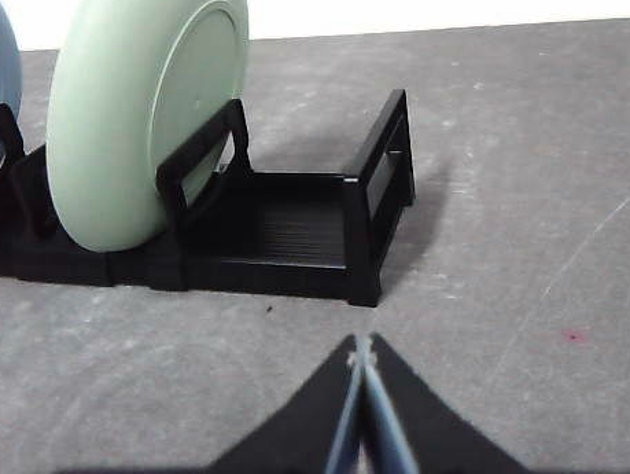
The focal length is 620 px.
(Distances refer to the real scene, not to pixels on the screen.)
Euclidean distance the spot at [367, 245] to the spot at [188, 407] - 11.5 cm
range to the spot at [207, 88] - 37.2 cm
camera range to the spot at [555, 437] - 24.6 cm
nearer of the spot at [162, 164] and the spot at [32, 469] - the spot at [32, 469]
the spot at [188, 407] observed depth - 29.5 cm
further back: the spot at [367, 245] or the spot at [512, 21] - the spot at [512, 21]
